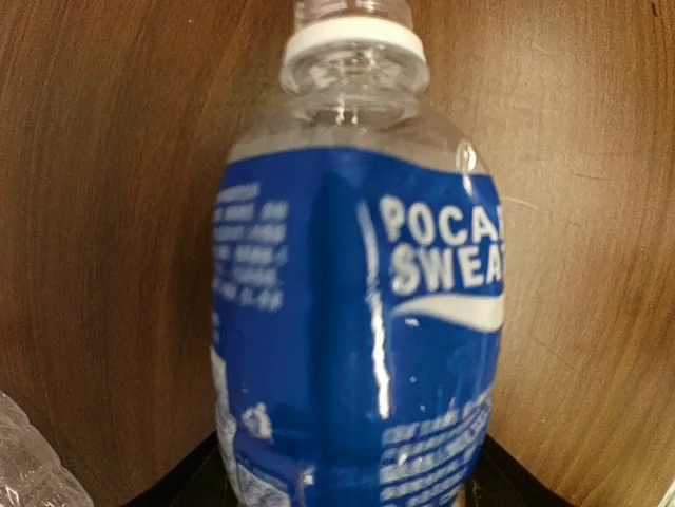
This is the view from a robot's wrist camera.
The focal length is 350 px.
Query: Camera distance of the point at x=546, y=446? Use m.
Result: 0.124 m.
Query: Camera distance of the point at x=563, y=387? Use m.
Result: 0.119 m.
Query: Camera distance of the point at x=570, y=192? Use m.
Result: 0.106 m.
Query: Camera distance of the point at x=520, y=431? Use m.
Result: 0.122 m.
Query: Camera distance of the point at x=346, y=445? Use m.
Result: 0.052 m.
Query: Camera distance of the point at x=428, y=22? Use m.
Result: 0.096 m.
